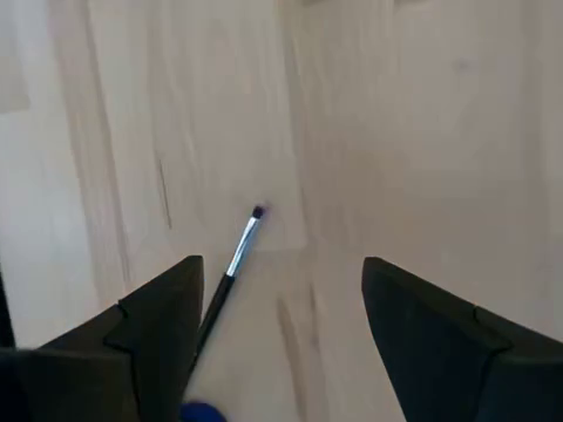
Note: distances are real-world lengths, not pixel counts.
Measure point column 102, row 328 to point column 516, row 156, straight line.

approx. 157mm

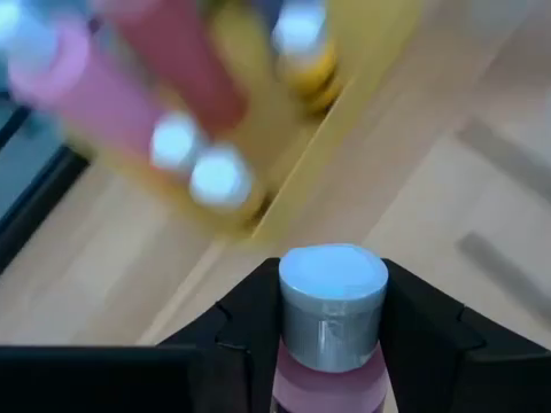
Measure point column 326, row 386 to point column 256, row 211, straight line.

approx. 147mm

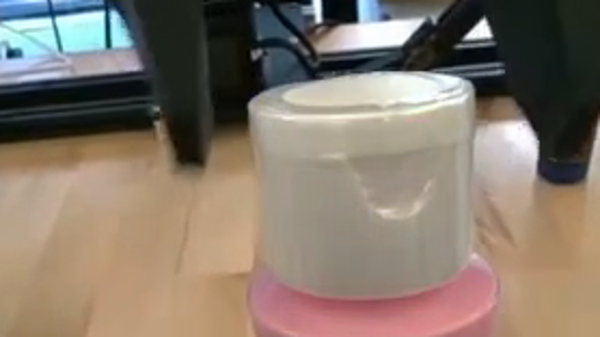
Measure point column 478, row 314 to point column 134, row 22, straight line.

approx. 56mm

